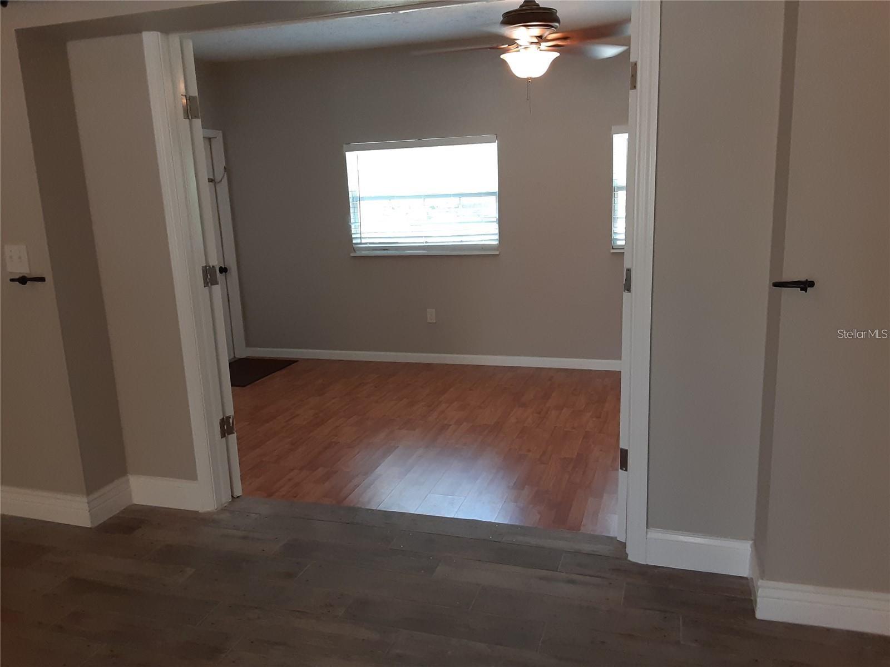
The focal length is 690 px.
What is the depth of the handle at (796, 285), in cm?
193.3
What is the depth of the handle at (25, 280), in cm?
274.4
